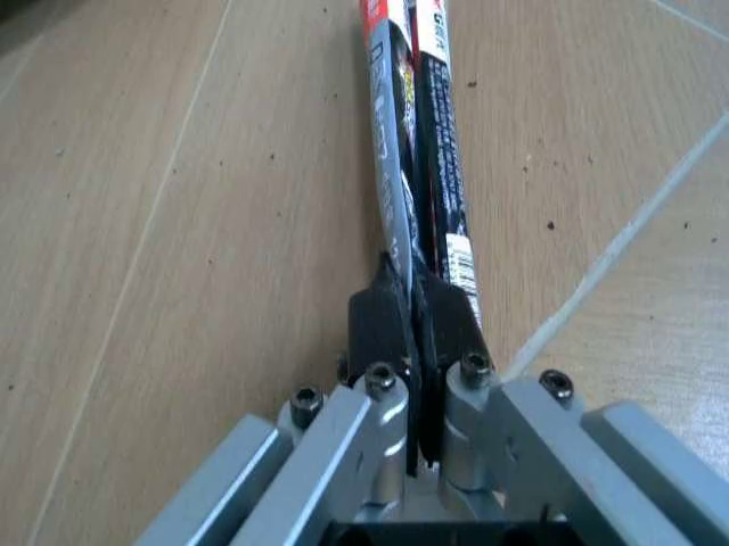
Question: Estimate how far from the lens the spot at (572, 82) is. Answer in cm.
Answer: 20.2 cm from the camera.

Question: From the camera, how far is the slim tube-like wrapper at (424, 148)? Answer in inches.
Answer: 5.7 in.

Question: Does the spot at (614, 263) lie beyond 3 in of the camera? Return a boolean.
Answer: True

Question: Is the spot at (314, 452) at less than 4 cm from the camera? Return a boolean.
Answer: False

